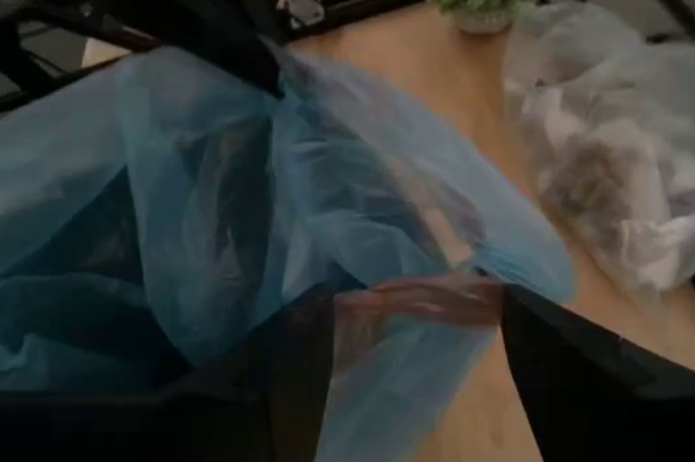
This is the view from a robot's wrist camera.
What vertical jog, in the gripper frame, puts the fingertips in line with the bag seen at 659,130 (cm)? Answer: You need 0.2 cm up.
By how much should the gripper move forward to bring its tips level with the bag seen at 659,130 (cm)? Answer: Estimated 28.7 cm.
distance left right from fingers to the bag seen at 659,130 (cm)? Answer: Something like 24.1 cm right.
